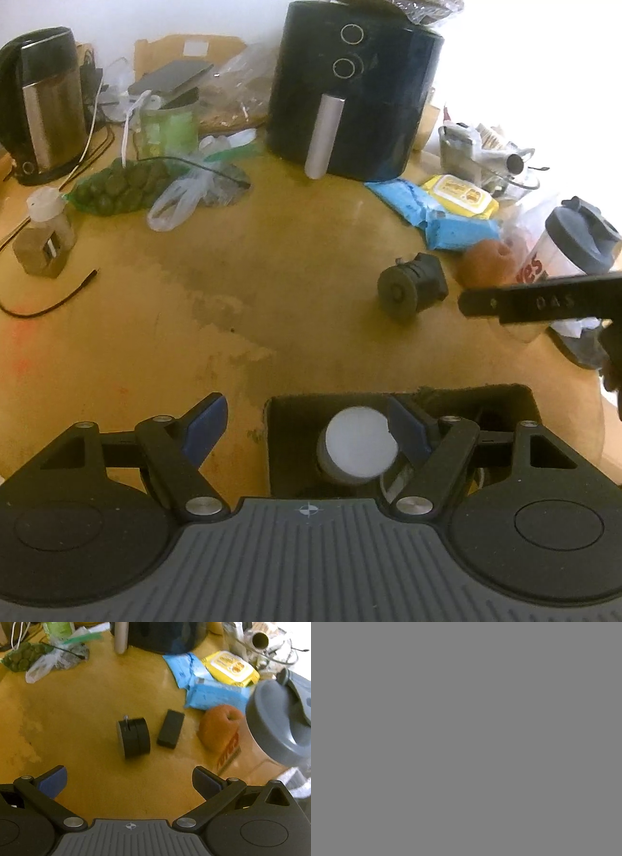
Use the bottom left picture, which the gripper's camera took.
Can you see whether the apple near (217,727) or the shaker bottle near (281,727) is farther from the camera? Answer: The farther one is the apple.
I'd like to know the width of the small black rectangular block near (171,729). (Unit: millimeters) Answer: Probably around 33 mm.
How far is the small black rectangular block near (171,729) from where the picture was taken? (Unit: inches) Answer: That's 12.3 in.
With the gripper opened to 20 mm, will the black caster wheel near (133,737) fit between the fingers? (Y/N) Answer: N
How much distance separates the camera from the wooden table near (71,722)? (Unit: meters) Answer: It's 0.348 m away.
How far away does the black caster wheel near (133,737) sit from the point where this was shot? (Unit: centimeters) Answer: It's about 26.3 cm away.
